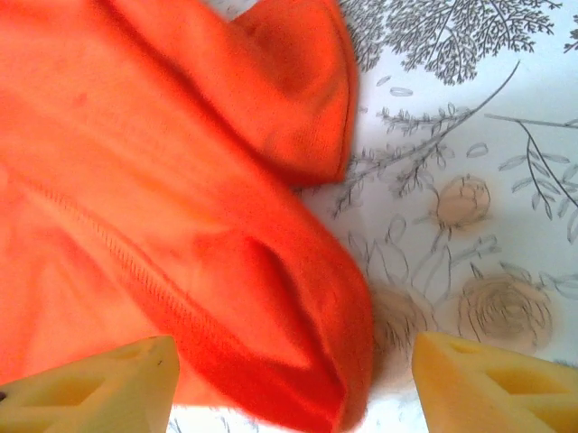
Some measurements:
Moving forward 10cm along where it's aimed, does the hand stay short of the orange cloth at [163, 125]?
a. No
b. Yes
a
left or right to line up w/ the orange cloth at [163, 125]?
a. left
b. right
a
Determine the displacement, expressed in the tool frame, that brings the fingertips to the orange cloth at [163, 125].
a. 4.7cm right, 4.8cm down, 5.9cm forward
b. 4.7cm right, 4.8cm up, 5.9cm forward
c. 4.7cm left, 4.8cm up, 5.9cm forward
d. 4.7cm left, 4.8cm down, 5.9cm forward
c
